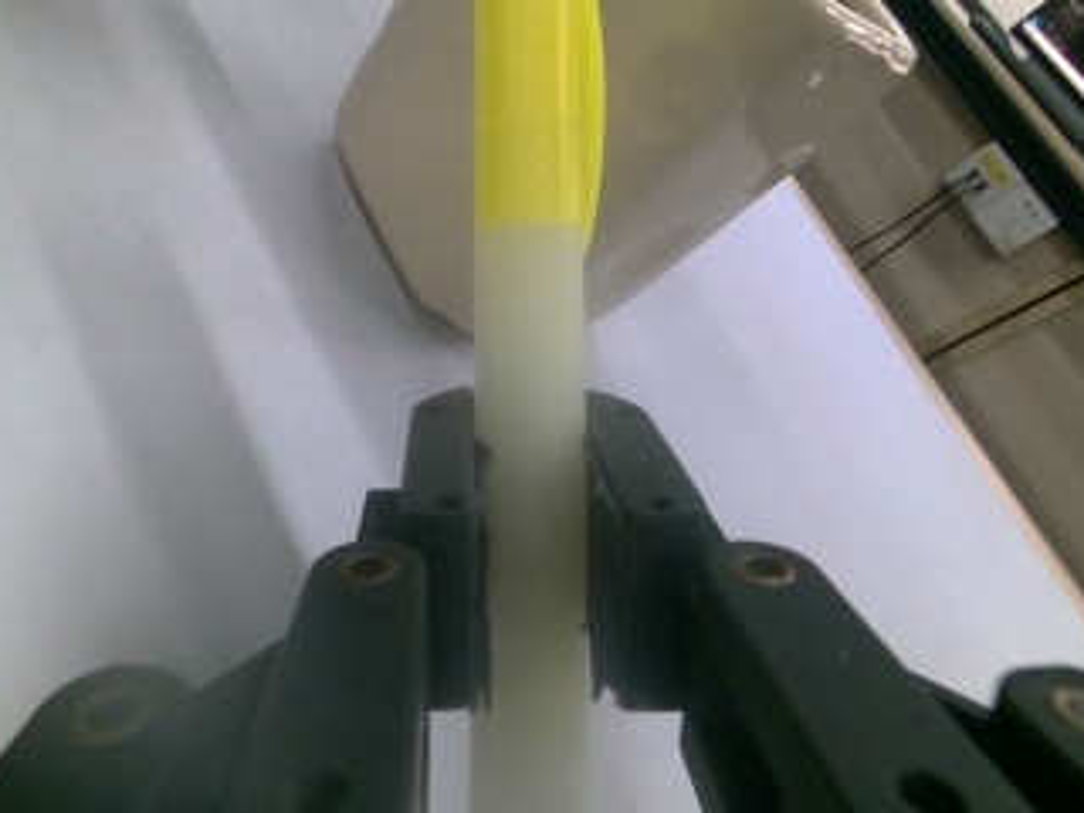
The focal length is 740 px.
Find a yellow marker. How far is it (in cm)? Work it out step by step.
Location: (536, 35)
Edges: (480, 406), (585, 406)
Apparent size = 585 - 480 = 105 px
Physical size ~ 1.3 cm
Distance = focal length * physical size / apparent size = 740 * 1.3 / 105 = 9.2 cm
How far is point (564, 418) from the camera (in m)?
0.088
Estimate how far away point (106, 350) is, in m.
0.137
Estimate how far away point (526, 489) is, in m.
0.087
